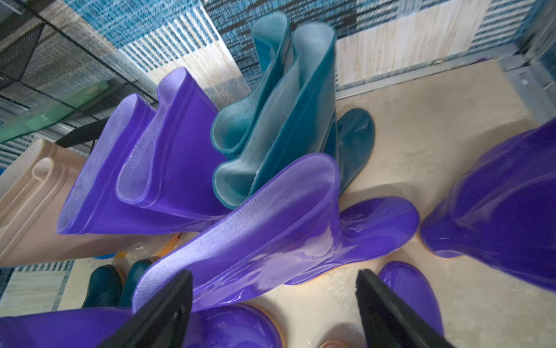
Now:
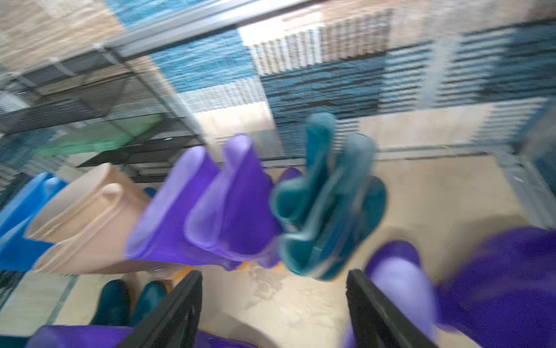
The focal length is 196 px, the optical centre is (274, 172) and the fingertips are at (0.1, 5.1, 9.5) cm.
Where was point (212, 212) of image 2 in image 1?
[146, 163]
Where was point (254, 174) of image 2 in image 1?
[203, 113]
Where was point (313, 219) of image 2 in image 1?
[256, 137]
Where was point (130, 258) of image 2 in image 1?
[63, 233]
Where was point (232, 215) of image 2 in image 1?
[176, 165]
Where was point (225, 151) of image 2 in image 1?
[160, 90]
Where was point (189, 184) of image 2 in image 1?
[124, 139]
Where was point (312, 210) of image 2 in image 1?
[256, 127]
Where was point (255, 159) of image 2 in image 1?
[201, 95]
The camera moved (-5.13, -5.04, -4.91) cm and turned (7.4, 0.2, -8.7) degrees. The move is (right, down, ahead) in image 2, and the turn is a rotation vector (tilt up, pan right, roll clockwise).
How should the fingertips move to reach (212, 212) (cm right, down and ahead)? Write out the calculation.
Same point in image 1: (146, 163)
Lens distortion: small
With the camera's turn undone = (146, 163) rotated by (-7.4, -0.2, 8.7) degrees = (146, 169)
Parallax in x = 146 - 212 = -66 px
Pixels from centre = 146 - 274 = -128 px
Depth = (focal length * move right - pixels from centre * move ahead) / parallax = (196 * (-5.13) - (-128) * (-4.91)) / (-66) = (-1005.48 - 628.48) / (-66) = -1633.96 / (-66) = 24.8 cm
Right of the camera ≈ -7.8 cm
Down from the camera ≈ 4.7 cm
From the fingertips = (right, down, depth) - fingertips = (-7.8, 4.7, 24.8) - (0.1, 5.1, 9.5) = (-7.9, -0.4, 15.3) cm
Between the fingers? no
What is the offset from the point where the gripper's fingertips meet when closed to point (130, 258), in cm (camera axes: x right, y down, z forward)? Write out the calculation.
Same point in image 1: (63, 233)
Lens distortion: small
With the camera's turn undone = (63, 233) rotated by (-7.4, -0.2, 8.7) degrees = (44, 227)
Parallax in x = 44 - 130 = -86 px
Pixels from centre = 44 - 274 = -230 px
Depth = (focal length * move right - pixels from centre * move ahead) / parallax = (196 * (-5.13) - (-230) * (-4.91)) / (-86) = (-1005.48 - 1129.3) / (-86) = -2134.78 / (-86) = 24.8 cm
Right of the camera ≈ -18.3 cm
Down from the camera ≈ 10.2 cm
From the fingertips = (right, down, depth) - fingertips = (-18.3, 10.2, 24.8) - (0.1, 5.1, 9.5) = (-18.4, 5.1, 15.3) cm
Between the fingers? no
